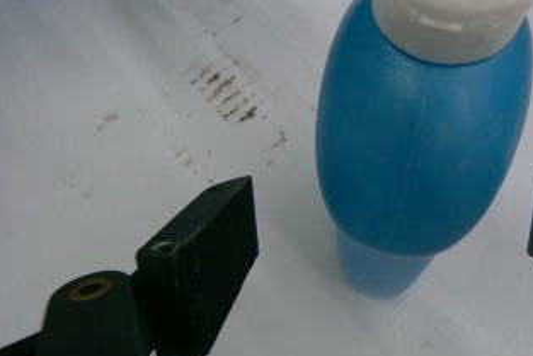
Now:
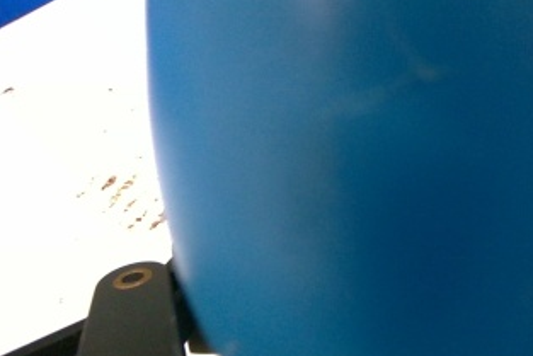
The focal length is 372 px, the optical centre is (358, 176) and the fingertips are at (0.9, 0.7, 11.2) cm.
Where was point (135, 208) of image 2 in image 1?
[230, 103]
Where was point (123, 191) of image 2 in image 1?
[223, 87]
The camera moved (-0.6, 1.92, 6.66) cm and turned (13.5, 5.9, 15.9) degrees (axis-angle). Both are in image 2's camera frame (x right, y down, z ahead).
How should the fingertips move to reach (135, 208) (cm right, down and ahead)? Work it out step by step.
Same point in image 1: (230, 103)
Lens distortion: small
Without the rotation = (230, 103) rotated by (-13.5, -5.9, -15.9) degrees = (183, 234)
Shift in x = 183 - 135 = 48 px
Pixels from centre = 183 - 358 = -175 px
Depth = (focal length · move right - pixels from centre · move ahead) / shift = (372 · (-0.6) - (-175) · 6.66) / 48 = (-223.2 - (-1165.5)) / 48 = 942.3 / 48 = 19.6 cm
Right of the camera = (x - centre x) · depth / focal length = (135 - 358) · 19.6 / 372 = -11.7 cm
Down from the camera = (y - centre y) · depth / focal length = (208 - 176) · 19.6 / 372 = 1.7 cm
Offset = (right, down, depth) - fingertips = (-11.7, 1.7, 19.6) - (0.9, 0.7, 11.2) = (-12.6, 1.0, 8.4) cm
Between the fingers? no
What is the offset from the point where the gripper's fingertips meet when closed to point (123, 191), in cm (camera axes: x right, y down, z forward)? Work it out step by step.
Same point in image 1: (223, 87)
Lens distortion: small
Without the rotation = (223, 87) rotated by (-13.5, -5.9, -15.9) degrees = (173, 220)
Shift in x = 173 - 123 = 50 px
Pixels from centre = 173 - 358 = -185 px
Depth = (focal length · move right - pixels from centre · move ahead) / shift = (372 · (-0.6) - (-185) · 6.66) / 50 = (-223.2 - (-1232.1)) / 50 = 1008.9 / 50 = 20.2 cm
Right of the camera = (x - centre x) · depth / focal length = (123 - 358) · 20.2 / 372 = -12.8 cm
Down from the camera = (y - centre y) · depth / focal length = (191 - 176) · 20.2 / 372 = 0.8 cm
Offset = (right, down, depth) - fingertips = (-12.8, 0.8, 20.2) - (0.9, 0.7, 11.2) = (-13.7, 0.1, 9.0) cm
Between the fingers? no
